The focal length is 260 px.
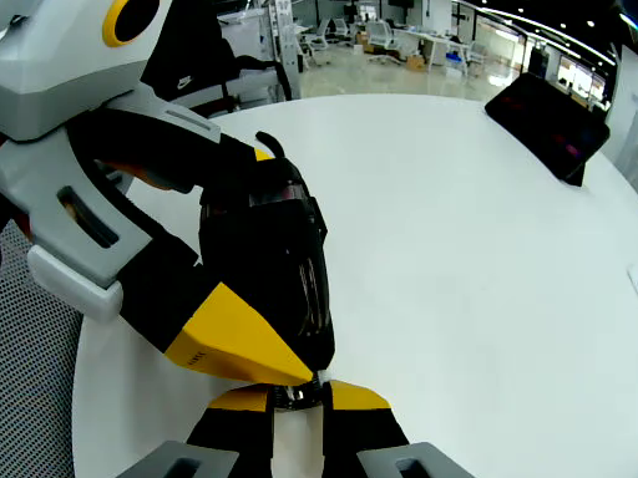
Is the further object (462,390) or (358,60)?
(358,60)

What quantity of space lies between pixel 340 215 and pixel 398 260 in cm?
5.7

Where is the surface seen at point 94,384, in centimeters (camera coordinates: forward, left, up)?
(11.2, 15.5, -10.0)

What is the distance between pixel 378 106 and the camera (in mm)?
358

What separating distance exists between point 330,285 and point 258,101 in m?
1.189

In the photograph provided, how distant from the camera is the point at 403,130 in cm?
30.2

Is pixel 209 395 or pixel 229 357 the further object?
pixel 209 395

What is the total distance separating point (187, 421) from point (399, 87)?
3.214m

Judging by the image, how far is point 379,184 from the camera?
22.8 centimetres

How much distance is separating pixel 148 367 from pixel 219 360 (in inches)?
4.11

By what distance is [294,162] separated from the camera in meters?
0.259

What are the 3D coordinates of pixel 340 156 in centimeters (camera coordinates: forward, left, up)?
(26.1, -2.3, 8.5)

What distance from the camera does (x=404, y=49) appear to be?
10.538 feet

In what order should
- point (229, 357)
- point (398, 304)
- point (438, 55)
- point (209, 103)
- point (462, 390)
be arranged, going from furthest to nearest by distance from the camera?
point (438, 55) > point (209, 103) > point (398, 304) > point (462, 390) > point (229, 357)

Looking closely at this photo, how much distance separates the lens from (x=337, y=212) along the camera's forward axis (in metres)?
0.207

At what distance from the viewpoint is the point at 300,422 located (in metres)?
0.111

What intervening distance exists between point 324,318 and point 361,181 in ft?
0.517

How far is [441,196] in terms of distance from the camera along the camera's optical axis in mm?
218

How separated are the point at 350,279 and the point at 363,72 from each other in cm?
362.7

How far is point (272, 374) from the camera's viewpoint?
79 millimetres

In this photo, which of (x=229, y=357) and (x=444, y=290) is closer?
(x=229, y=357)

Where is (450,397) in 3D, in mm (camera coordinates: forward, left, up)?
(114, -75, -86)

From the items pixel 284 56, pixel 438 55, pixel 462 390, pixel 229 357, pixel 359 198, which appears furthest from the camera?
pixel 438 55
